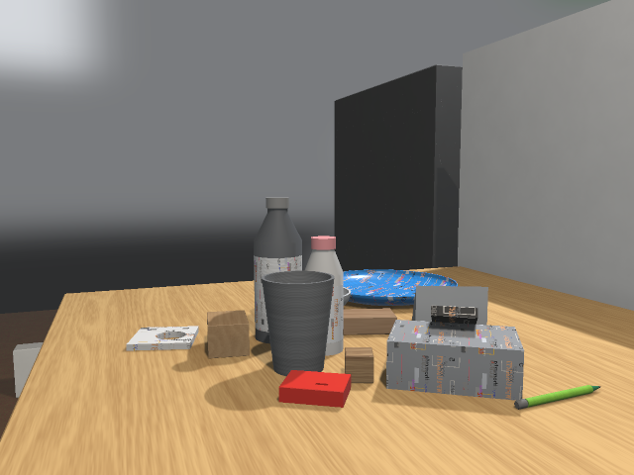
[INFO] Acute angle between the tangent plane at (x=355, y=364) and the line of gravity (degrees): 0
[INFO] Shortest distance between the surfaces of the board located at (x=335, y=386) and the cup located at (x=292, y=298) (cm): 1.7
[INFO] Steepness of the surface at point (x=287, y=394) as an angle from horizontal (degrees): 90
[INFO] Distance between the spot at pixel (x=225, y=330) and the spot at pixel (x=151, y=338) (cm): 11.5
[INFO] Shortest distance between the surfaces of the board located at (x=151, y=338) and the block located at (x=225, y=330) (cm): 1.8
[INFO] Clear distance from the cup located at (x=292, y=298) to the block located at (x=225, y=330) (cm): 4.1
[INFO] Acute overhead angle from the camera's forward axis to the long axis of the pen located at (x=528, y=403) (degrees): 66
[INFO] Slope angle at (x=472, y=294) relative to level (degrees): 90
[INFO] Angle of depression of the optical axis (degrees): 6
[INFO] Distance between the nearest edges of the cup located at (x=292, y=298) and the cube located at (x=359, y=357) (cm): 2.1
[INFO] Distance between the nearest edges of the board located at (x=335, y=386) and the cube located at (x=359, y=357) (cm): 1.2
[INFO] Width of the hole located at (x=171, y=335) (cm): 3.7
